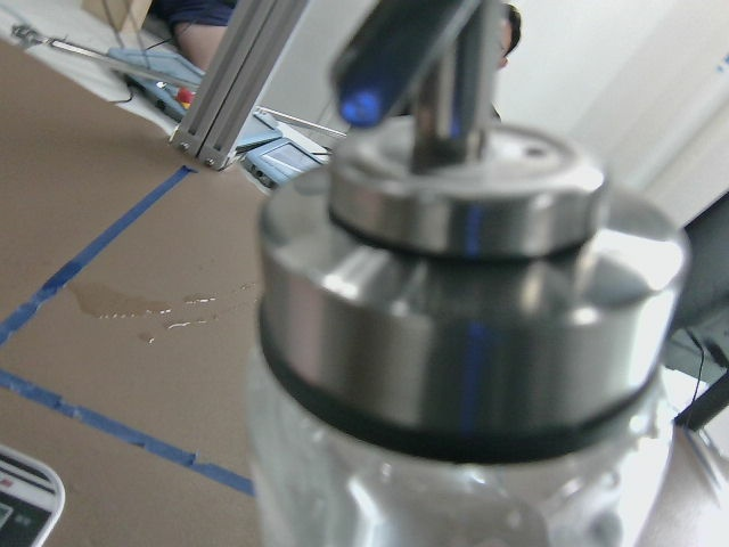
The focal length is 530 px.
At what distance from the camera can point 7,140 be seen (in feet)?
1.46

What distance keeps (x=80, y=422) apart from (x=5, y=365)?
0.05m

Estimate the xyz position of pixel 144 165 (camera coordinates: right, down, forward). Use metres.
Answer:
(-0.227, -0.108, 0.538)

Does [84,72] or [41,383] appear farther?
[84,72]

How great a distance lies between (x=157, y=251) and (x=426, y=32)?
32.6cm

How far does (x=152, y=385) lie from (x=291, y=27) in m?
0.39

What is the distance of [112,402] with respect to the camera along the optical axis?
0.31m

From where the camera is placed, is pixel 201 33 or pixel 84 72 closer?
pixel 84 72

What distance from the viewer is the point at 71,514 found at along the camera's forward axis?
0.25m

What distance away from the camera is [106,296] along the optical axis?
369mm

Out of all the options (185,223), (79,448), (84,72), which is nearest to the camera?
(79,448)

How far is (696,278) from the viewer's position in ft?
2.70

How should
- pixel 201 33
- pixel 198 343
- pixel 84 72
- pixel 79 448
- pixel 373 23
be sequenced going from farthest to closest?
pixel 201 33 → pixel 84 72 → pixel 198 343 → pixel 79 448 → pixel 373 23

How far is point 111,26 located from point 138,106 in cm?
36.5

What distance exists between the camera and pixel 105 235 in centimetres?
41.9

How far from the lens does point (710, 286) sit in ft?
2.72

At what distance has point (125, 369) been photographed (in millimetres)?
331

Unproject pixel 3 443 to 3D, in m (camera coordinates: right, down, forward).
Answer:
(-0.176, 0.084, 0.256)

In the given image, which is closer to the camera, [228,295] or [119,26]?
[228,295]

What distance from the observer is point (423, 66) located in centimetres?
19.7

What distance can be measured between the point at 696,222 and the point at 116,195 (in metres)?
0.79

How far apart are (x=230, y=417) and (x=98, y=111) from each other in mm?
409

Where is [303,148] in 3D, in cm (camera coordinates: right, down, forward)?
(-13.3, -26.3, 112.7)
